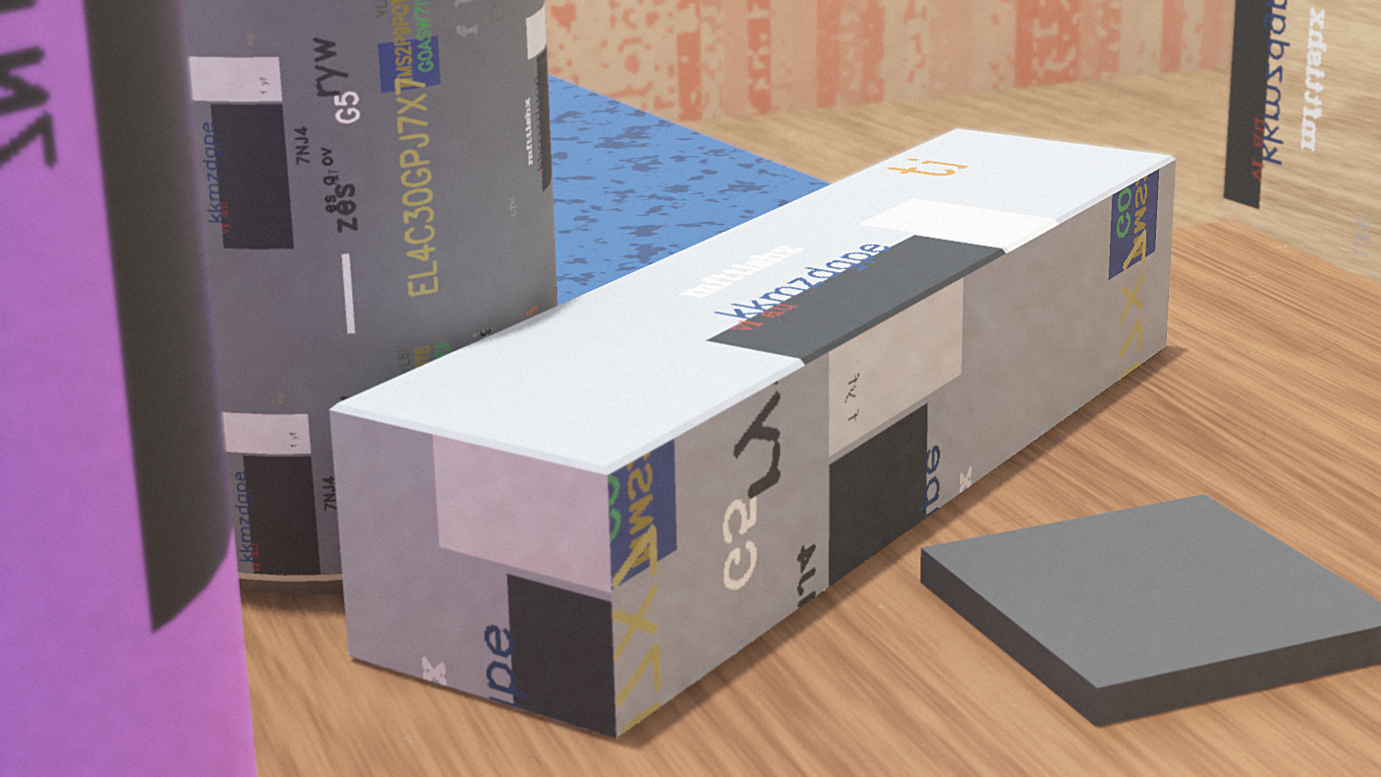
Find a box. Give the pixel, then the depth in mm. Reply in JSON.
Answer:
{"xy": [739, 422], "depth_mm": 321}

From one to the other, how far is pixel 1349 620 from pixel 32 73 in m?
0.216

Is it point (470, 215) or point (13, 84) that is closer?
point (13, 84)

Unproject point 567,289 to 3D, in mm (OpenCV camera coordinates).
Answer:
(-27, -22, 503)

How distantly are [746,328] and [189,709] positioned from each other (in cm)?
15.8

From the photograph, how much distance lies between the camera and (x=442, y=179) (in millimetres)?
337

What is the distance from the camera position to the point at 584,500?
0.979 ft

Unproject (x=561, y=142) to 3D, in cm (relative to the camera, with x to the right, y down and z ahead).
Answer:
(-3.5, -6.7, 63.0)

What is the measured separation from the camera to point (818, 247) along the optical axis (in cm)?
38.7

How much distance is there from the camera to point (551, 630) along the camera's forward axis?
309 mm

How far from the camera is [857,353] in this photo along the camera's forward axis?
0.346 m

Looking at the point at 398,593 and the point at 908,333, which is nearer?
the point at 398,593

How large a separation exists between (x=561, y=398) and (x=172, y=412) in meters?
0.126

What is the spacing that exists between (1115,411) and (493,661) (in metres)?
0.153

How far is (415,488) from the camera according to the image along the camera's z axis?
315 millimetres

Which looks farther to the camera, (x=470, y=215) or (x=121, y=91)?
(x=470, y=215)

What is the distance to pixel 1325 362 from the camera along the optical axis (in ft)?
1.463

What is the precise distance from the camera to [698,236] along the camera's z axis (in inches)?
21.28
